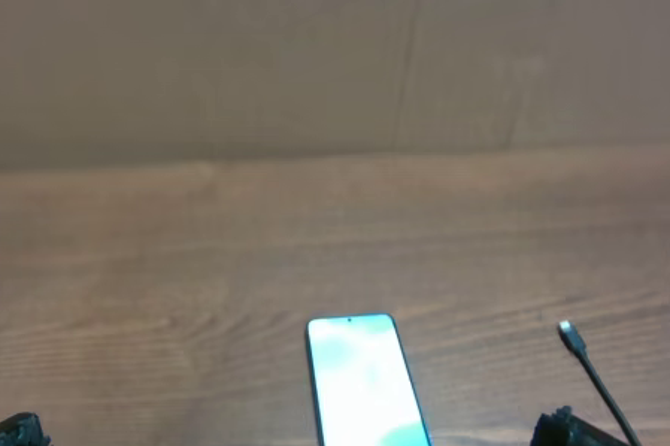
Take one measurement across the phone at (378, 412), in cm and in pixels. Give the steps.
True span ≈ 7.5 cm
Edge pixels: (318, 421), (420, 407)
Apparent span = sqrt((420 - 318)^2 + (421 - 407)^2) = 103 px
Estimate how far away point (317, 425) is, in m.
0.352
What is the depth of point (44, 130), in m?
0.610
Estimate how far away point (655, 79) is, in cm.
56.2
